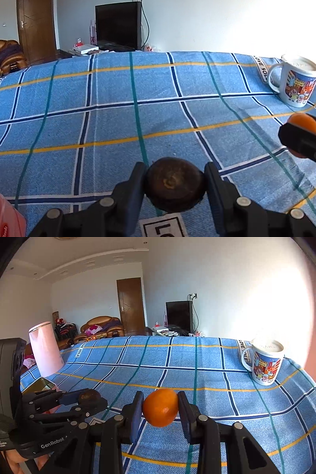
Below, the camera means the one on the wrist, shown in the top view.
Looking through the camera, the counter at (108, 126) is about 24 cm away.
From the image, the width of the brown fruit at (174, 184) is estimated at 4 cm.
The counter at (108, 126) and the brown fruit at (174, 184) sit about 17 cm from each other.
